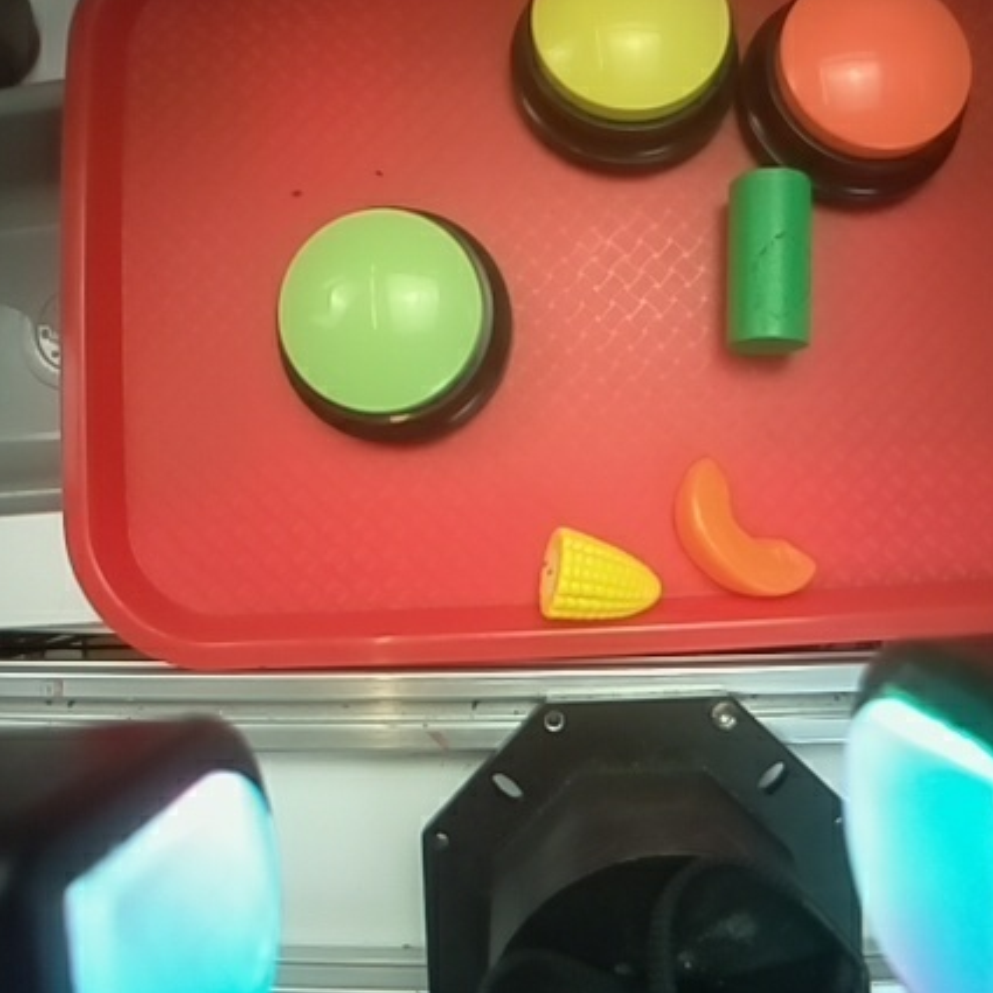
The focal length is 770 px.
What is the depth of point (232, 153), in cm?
30.6
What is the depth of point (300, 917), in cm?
29.3
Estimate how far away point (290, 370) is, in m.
0.284
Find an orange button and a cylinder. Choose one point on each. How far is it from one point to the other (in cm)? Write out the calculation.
Orange button: pixel (870, 61), depth ~ 26.8 cm
Cylinder: pixel (767, 262), depth ~ 27.3 cm
Offset in the image plane ~ 8.2 cm
Depth offset = 27.3 - 26.8 = 0.5 cm
Total distance = sqrt(offset in the image plane**2 + depth offset**2) = sqrt(8.2**2 + 0.5**2) = 8.2 cm
